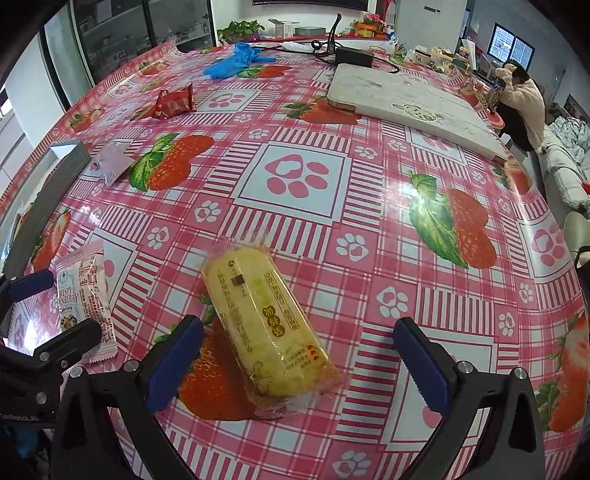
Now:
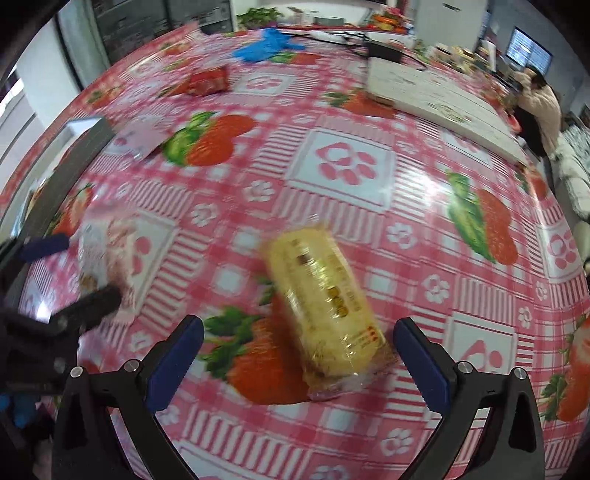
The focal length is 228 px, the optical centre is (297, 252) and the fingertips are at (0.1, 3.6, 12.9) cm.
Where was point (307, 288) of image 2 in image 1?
[242, 308]
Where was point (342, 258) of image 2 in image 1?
[277, 276]
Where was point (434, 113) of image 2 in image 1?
[400, 114]
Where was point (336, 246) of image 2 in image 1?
[273, 264]
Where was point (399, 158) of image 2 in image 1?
[356, 164]
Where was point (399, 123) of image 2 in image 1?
[361, 127]
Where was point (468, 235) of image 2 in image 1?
[433, 240]
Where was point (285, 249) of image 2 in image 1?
[221, 271]
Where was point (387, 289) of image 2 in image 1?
[333, 305]
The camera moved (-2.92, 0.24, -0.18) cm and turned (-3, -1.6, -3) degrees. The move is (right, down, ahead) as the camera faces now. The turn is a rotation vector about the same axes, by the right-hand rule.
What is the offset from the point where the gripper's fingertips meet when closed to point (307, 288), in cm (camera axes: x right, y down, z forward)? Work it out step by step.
In image 1: (242, 308)
Lens distortion: small
With the camera's turn undone = (242, 308) rotated by (3, 1.6, 3) degrees = (247, 292)
Disparity in x = 247 - 307 = -60 px
Pixels from centre = 247 - 297 = -50 px
Depth = (focal length * move right - pixels from centre * move ahead) / disparity = (228 * (-2.92) - (-50) * (-0.18)) / (-60) = (-665.76 - 9) / (-60) = -674.76 / (-60) = 11.2 cm
Right of the camera = (x - centre x) * depth / focal length = (307 - 297) * 11.2 / 228 = 0.5 cm
Down from the camera = (y - centre y) * depth / focal length = (288 - 252) * 11.2 / 228 = 1.8 cm
Offset = (right, down, depth) - fingertips = (0.5, 1.8, 11.2) - (0.1, 3.6, 12.9) = (0.4, -1.8, -1.7) cm
Between the fingers? no
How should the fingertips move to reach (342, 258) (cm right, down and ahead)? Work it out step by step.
In image 1: (277, 276)
Lens distortion: small
With the camera's turn undone = (277, 276) rotated by (3, 1.6, 3) degrees = (283, 263)
Disparity in x = 283 - 342 = -59 px
Pixels from centre = 283 - 297 = -14 px
Depth = (focal length * move right - pixels from centre * move ahead) / disparity = (228 * (-2.92) - (-14) * (-0.18)) / (-59) = (-665.76 - 2.52) / (-59) = -668.28 / (-59) = 11.3 cm
Right of the camera = (x - centre x) * depth / focal length = (342 - 297) * 11.3 / 228 = 2.2 cm
Down from the camera = (y - centre y) * depth / focal length = (258 - 252) * 11.3 / 228 = 0.3 cm
Offset = (right, down, depth) - fingertips = (2.2, 0.3, 11.3) - (0.1, 3.6, 12.9) = (2.1, -3.3, -1.6) cm
Between the fingers? no
